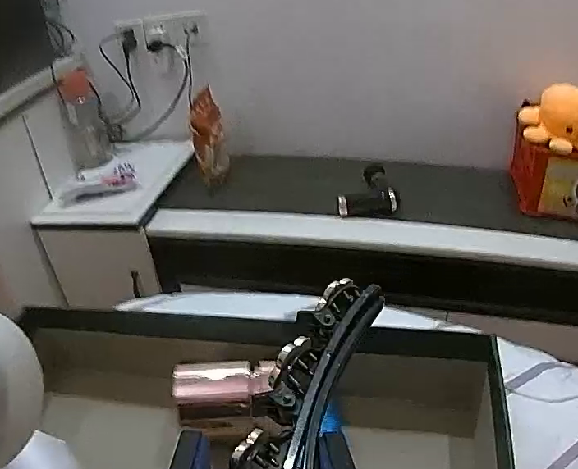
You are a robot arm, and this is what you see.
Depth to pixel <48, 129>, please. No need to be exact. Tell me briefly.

1134 mm or so.

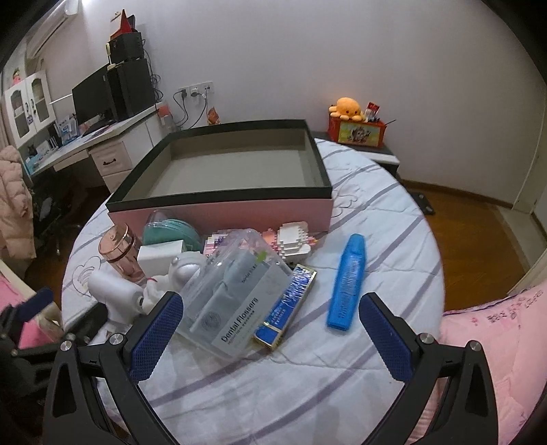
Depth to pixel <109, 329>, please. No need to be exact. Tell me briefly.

140 mm or so.

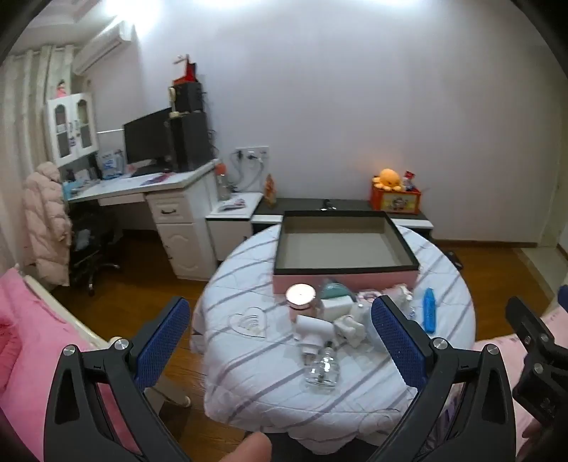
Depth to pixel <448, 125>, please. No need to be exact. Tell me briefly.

1100 mm or so.

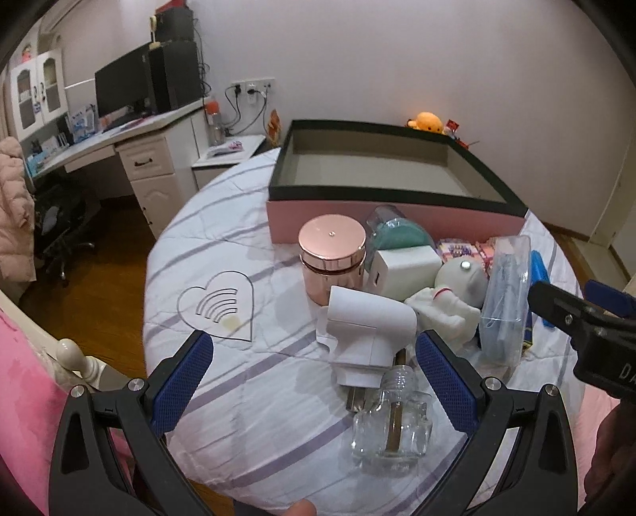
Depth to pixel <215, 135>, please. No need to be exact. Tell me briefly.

1150 mm or so.

